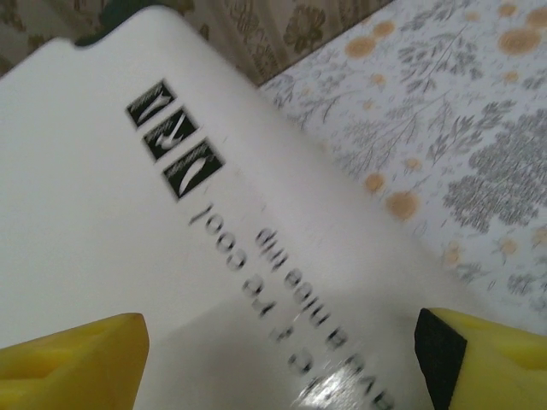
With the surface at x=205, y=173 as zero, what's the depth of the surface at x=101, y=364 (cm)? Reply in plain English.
Looks like -7.6 centimetres.
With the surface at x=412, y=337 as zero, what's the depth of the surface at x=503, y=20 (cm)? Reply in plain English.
Looks like 29.0 centimetres.
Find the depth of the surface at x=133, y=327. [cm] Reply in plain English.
It's roughly 8.6 centimetres from the lens.
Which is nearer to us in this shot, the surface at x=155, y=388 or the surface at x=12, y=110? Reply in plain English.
The surface at x=155, y=388 is nearer.
